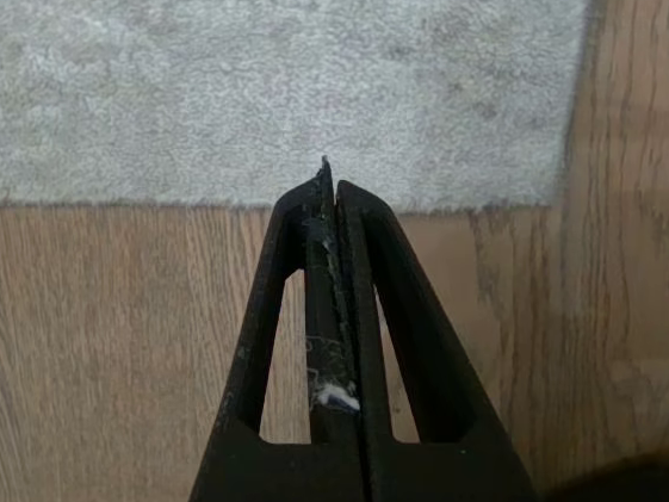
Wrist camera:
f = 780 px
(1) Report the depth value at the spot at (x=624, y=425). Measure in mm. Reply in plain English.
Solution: 579 mm from the camera.
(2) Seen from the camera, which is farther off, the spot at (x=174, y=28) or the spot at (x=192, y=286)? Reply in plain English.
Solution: Looks like the spot at (x=192, y=286).
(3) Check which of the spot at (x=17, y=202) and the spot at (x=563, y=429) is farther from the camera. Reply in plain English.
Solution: The spot at (x=563, y=429) is further.
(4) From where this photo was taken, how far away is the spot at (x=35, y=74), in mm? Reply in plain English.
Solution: That's 437 mm.
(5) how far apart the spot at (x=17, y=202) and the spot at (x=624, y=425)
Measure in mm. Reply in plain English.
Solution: Around 448 mm.
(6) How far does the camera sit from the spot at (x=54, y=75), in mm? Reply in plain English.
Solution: That's 438 mm.
